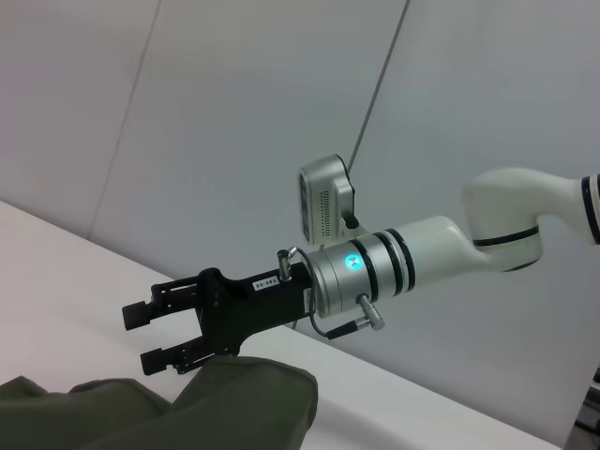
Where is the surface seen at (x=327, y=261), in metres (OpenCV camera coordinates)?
(0.030, 0.028, 0.502)

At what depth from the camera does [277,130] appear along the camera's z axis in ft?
2.848

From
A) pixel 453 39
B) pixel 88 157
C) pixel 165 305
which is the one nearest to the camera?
pixel 165 305

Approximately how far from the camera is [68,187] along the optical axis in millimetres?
978

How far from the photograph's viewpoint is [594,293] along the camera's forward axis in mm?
746

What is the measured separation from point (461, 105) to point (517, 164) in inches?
4.30

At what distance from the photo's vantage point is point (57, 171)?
98.3 cm

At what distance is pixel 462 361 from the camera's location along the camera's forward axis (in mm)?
793

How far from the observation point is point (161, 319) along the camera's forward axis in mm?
707

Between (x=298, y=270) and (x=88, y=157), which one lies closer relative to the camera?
(x=298, y=270)

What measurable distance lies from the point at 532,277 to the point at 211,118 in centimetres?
52.3

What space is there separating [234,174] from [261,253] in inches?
5.12

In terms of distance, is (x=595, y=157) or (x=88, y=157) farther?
(x=88, y=157)

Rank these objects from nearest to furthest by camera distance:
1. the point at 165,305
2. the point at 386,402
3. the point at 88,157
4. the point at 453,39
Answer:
the point at 165,305, the point at 386,402, the point at 453,39, the point at 88,157

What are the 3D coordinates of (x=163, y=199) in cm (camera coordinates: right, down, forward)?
(-21.1, -4.8, 92.9)

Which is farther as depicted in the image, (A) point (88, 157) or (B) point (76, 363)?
(A) point (88, 157)

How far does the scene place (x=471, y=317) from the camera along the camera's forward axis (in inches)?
31.13

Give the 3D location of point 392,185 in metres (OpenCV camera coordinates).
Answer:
(0.142, -0.063, 0.820)

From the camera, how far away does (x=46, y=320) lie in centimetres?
59.2

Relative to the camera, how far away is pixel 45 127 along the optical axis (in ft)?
3.237

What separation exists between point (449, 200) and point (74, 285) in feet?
1.675

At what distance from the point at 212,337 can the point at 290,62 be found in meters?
0.507

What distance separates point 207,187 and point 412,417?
0.461 meters
